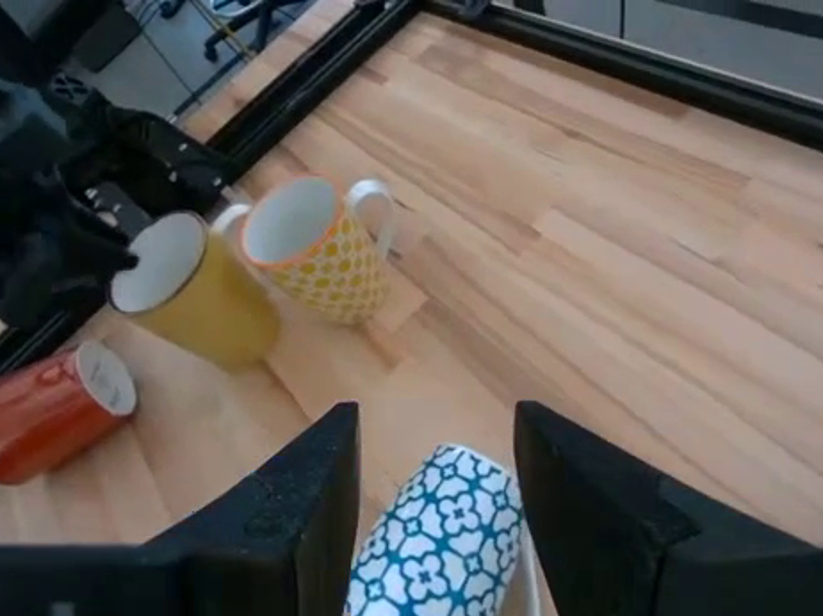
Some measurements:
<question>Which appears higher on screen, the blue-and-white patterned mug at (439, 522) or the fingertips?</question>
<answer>The fingertips.</answer>
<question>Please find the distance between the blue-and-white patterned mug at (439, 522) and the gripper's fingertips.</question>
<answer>0.203 m.</answer>
